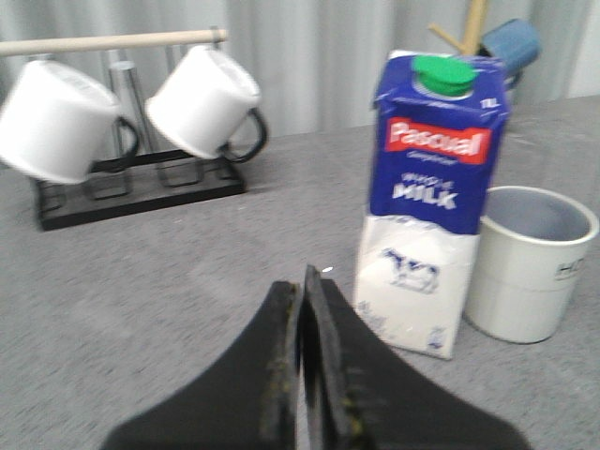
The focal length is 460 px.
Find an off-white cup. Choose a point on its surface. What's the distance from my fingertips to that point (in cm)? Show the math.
Where the fingertips would meet: pixel (298, 337), depth ≈ 11.6 cm
Off-white cup: pixel (204, 98), depth ≈ 45.1 cm
Forward = object depth − fingertip depth = 45.1 − 11.6 = 33.5 cm
Right of the fingertips ≈ -9.3 cm
Down from the fingertips ≈ -13.8 cm
Total distance = √(forward² + right² + down²) = √(33.5² + (-9.3)² + (-13.8)²) = 37.4 cm
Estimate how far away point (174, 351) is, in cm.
34.1
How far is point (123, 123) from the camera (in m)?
0.47
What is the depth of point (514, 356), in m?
0.34
